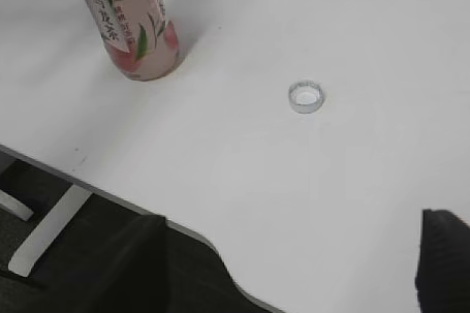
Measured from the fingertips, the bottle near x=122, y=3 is 328 mm away.
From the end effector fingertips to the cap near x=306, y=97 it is 328 mm.
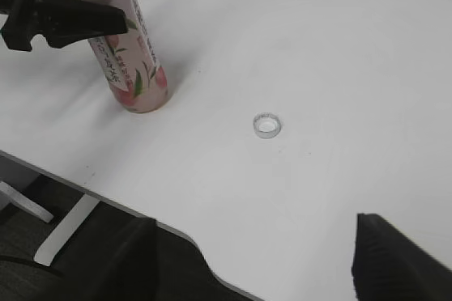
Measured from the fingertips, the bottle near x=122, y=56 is 330 mm away.
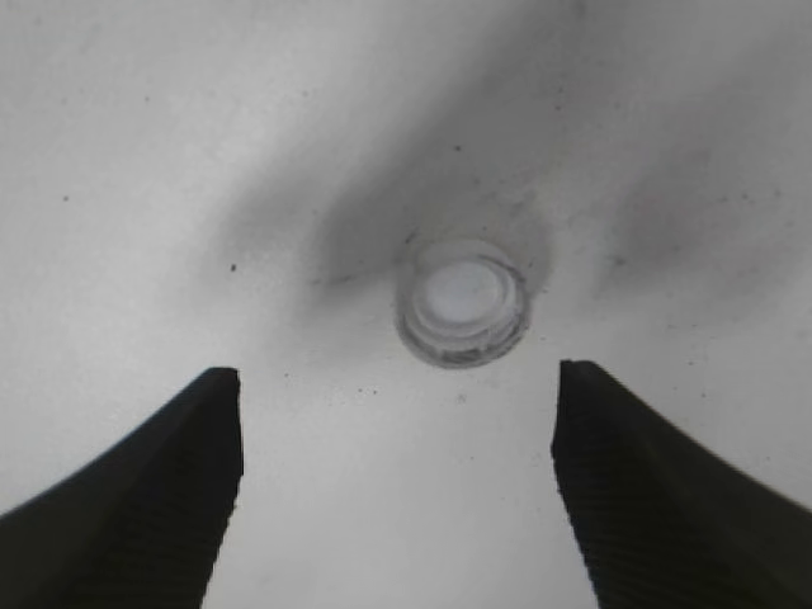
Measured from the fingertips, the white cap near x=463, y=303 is 34 mm away.
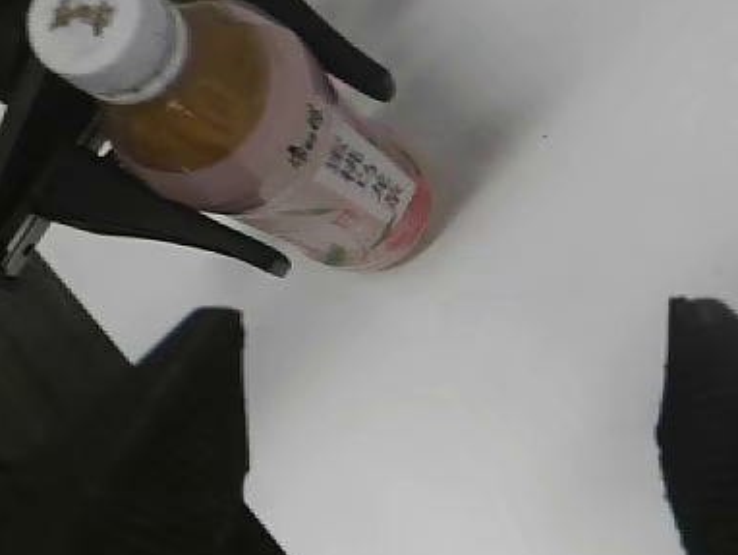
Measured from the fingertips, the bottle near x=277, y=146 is 160 mm away.
